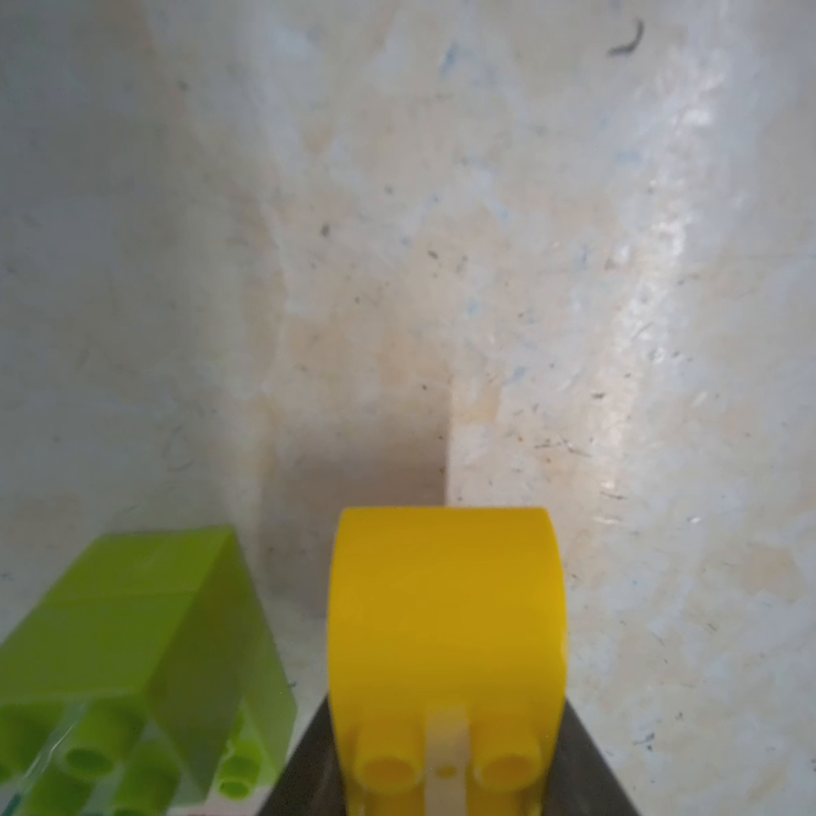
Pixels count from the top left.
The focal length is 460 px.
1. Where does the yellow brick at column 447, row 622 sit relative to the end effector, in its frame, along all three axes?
0.002m right, then 0.034m up, then 0.014m back
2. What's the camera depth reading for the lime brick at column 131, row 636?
0.078m
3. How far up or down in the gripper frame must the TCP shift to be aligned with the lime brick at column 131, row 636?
0.024m up
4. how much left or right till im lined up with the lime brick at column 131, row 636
0.052m left
